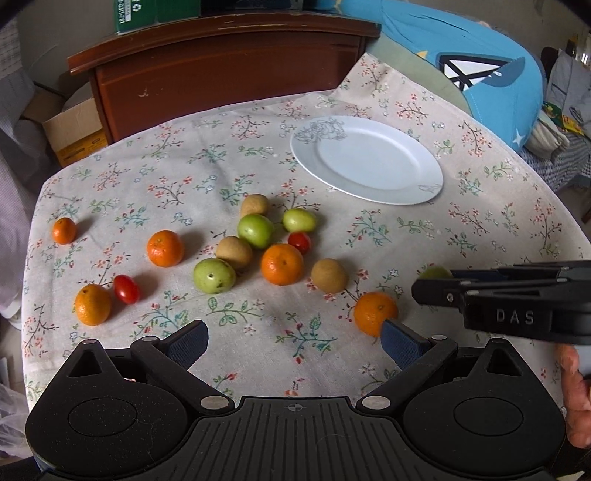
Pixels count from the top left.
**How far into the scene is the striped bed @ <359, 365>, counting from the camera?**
not in the image

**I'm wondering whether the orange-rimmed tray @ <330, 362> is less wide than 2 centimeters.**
not in this picture

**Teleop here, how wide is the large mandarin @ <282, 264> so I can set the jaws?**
3.4 centimeters

